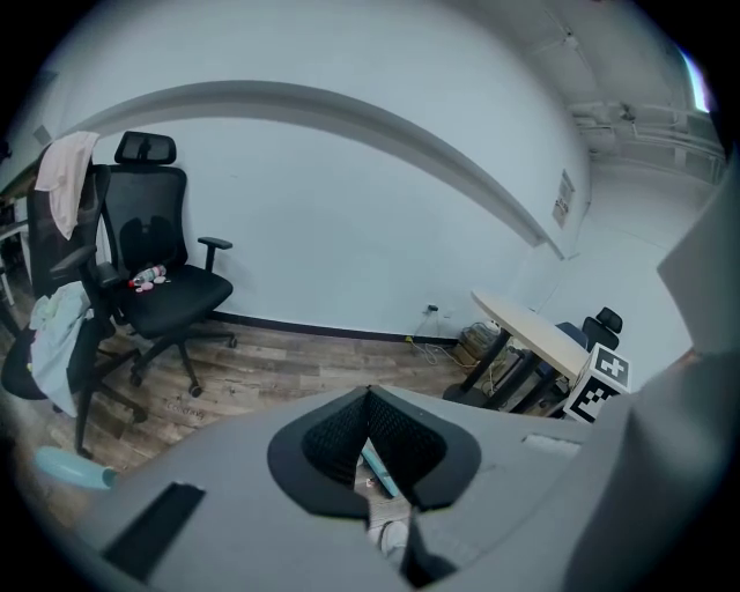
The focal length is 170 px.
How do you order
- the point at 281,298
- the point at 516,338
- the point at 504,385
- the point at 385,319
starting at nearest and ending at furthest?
the point at 516,338
the point at 504,385
the point at 281,298
the point at 385,319

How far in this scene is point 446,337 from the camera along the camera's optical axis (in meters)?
1.735

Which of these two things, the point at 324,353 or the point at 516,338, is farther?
the point at 324,353

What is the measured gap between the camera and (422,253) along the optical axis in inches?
47.27

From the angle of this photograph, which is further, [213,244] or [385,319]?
[385,319]

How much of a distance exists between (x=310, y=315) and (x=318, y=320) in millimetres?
78

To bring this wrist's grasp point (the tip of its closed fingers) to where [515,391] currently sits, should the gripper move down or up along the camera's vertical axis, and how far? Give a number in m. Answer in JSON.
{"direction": "down", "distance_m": 0.419}

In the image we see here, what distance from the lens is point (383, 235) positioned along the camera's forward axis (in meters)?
1.077

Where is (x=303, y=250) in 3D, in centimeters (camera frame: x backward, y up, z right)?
(-101.3, 29.7, -39.9)

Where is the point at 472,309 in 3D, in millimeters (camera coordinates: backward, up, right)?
(-1623, -110, 1057)

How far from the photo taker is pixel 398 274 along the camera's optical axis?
1.242 m

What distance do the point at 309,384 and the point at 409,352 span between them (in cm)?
90.5

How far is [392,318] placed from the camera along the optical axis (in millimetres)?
1432

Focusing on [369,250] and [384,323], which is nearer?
[369,250]

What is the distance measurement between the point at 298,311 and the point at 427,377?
1.098 metres

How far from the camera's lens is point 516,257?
1.436 m

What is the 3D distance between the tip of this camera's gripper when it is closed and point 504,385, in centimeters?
98.8

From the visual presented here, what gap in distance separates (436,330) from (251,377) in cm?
155.9

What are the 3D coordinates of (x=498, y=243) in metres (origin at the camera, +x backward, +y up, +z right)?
(-1.306, 0.493, 1.162)

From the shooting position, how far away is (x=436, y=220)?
3.604ft

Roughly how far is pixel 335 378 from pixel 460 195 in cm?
149.4

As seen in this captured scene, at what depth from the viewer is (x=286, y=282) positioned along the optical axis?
3.563 feet

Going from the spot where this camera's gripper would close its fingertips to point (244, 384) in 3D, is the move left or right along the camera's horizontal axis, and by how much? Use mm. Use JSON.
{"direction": "left", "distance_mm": 678}

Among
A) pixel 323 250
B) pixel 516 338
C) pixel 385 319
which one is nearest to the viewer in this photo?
pixel 516 338

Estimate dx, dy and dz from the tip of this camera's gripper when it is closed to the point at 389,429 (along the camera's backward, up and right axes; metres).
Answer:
(0.027, -0.019, 0.003)

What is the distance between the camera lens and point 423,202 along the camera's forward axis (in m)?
1.022

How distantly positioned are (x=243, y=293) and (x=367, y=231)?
927mm
